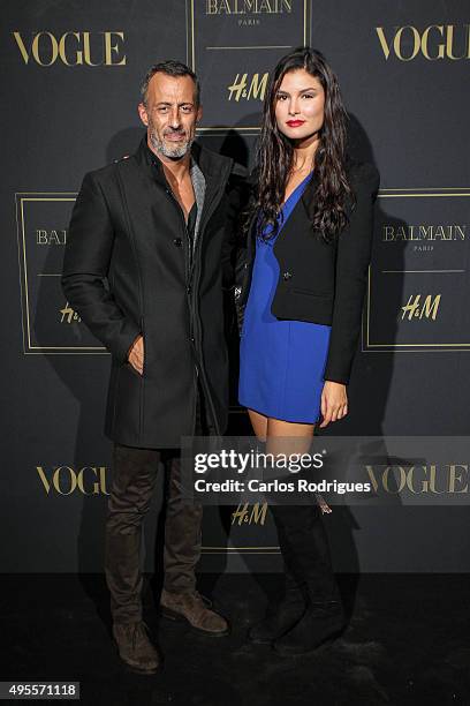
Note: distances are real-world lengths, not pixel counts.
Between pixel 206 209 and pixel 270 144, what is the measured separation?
0.93 ft

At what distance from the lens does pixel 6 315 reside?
300 centimetres

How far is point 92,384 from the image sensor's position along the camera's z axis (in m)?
3.05

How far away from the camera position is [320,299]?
2.35 m

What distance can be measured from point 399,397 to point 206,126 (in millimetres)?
1299

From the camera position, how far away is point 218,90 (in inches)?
112

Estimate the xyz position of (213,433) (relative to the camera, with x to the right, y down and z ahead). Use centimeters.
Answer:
(-7, 27, 254)

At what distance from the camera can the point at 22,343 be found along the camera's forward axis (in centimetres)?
302

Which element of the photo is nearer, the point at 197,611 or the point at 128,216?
the point at 128,216

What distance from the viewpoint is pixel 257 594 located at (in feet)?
9.90

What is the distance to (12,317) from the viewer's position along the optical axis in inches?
118

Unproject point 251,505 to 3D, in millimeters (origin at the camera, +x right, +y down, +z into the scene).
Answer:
(70, 636, 3158)

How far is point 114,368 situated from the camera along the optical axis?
2533mm

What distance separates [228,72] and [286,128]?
67cm

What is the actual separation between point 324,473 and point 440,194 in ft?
3.92

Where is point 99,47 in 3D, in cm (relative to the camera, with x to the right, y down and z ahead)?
(-50, -113, 282)

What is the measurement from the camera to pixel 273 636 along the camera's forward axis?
267 centimetres

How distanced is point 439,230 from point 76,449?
169 cm

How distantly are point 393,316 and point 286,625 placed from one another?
4.03 ft

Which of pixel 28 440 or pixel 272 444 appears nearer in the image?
pixel 272 444

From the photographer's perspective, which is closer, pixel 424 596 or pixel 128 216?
pixel 128 216
